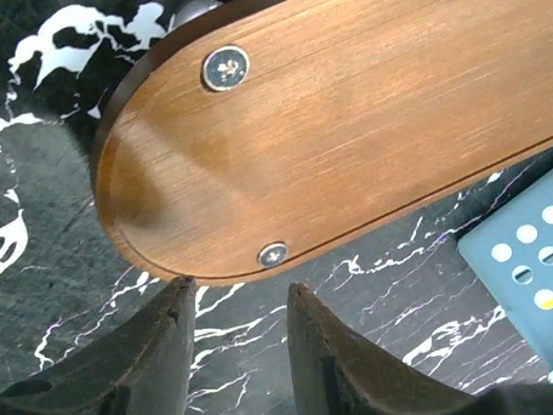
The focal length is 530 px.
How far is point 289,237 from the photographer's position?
0.184m

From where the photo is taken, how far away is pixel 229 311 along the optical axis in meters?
0.250

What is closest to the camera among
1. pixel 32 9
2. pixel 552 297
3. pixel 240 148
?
pixel 32 9

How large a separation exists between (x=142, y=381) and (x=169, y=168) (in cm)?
7.6

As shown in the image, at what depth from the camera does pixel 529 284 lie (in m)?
0.252

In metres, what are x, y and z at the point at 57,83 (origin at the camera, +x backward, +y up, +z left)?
(-0.141, 0.034, 0.060)

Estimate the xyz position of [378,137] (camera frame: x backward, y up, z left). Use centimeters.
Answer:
(-16.8, 2.2, -3.2)

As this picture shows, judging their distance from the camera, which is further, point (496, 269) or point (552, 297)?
point (496, 269)

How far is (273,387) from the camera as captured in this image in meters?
0.327

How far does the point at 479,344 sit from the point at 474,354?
1.7cm

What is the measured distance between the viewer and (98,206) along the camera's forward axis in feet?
0.463

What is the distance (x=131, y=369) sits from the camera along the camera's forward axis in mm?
79

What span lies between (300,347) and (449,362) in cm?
35.2

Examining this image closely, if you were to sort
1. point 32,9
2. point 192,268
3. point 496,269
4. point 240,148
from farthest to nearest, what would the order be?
point 496,269 > point 192,268 > point 240,148 > point 32,9

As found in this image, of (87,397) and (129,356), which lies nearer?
(87,397)

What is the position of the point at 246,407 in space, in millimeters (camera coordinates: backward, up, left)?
(-333, -129, 19)

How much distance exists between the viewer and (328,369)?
0.082m

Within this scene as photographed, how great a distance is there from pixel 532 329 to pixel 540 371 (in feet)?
1.211

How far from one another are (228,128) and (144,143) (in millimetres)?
23

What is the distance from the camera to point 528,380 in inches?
22.02

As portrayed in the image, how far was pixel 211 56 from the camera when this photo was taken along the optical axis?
0.124 metres

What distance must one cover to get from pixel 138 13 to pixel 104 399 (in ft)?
0.353

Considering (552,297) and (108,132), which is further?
(552,297)
